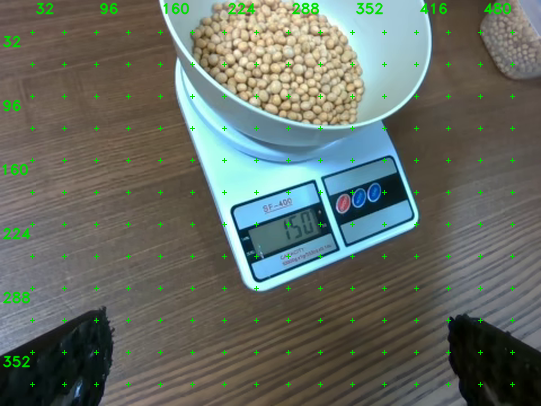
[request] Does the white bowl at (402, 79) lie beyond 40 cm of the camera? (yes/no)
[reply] No
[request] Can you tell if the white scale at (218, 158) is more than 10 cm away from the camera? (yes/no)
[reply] Yes
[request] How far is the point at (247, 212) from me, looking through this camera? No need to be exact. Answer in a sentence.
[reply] The camera is separated from the point at (247, 212) by 26 cm.
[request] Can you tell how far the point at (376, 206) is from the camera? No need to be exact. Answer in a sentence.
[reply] Relative to the camera, the point at (376, 206) sits at a depth of 28 cm.
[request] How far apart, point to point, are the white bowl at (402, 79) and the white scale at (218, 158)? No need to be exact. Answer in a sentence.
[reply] The estimated distance from the white scale at (218, 158) to the white bowl at (402, 79) is 13 cm.
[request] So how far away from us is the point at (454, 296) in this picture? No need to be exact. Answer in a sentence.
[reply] The z-distance from the camera to the point at (454, 296) is 29 cm.
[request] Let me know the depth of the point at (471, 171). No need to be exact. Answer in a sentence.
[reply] Measured from the camera, the point at (471, 171) is 33 cm away.
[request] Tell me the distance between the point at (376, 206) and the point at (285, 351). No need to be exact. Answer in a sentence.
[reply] The direct distance between the point at (376, 206) and the point at (285, 351) works out to 13 cm.
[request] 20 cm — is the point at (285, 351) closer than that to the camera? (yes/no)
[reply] No
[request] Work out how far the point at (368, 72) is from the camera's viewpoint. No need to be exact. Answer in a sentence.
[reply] The z-distance from the camera to the point at (368, 72) is 28 cm.
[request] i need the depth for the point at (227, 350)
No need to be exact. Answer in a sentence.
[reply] From the lens, the point at (227, 350) is about 25 cm away.
